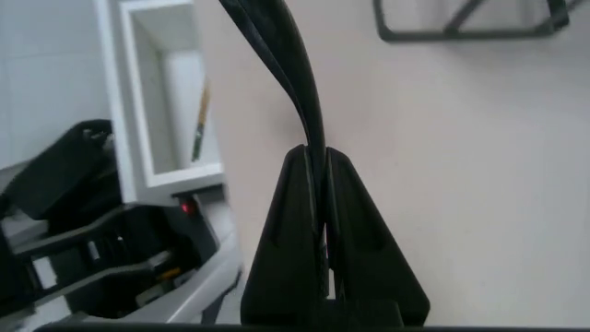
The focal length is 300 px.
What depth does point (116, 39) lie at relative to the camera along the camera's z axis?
464 mm

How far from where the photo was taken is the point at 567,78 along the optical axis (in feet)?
0.797

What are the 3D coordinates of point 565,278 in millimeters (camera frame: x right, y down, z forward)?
(196, 81, 214)

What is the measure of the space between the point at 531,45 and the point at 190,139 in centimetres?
55.2

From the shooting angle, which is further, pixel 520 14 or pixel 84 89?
pixel 84 89

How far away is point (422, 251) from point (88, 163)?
75.8cm

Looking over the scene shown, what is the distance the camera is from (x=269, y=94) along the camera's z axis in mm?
203

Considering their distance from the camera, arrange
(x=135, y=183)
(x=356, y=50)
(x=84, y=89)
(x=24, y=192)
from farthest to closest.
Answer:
(x=84, y=89)
(x=24, y=192)
(x=135, y=183)
(x=356, y=50)

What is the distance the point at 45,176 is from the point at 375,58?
0.802 m

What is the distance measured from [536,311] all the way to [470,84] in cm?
16.9

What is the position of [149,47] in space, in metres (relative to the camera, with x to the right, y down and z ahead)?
(-0.275, -0.226, 0.571)

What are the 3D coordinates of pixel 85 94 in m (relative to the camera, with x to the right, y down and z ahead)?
(-0.702, -0.239, 1.002)

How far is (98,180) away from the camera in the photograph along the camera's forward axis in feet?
2.385

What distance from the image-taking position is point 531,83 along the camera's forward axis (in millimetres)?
237

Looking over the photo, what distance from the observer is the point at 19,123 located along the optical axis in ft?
3.246

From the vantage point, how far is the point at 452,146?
8.54 inches

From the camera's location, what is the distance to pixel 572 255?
0.714ft

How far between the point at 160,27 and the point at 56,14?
2.650ft

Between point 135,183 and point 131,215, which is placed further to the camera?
point 131,215

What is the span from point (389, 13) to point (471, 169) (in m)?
0.131

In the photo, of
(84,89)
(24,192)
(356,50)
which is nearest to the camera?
(356,50)

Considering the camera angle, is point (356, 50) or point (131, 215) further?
point (131, 215)

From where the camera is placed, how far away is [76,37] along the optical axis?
1.027m
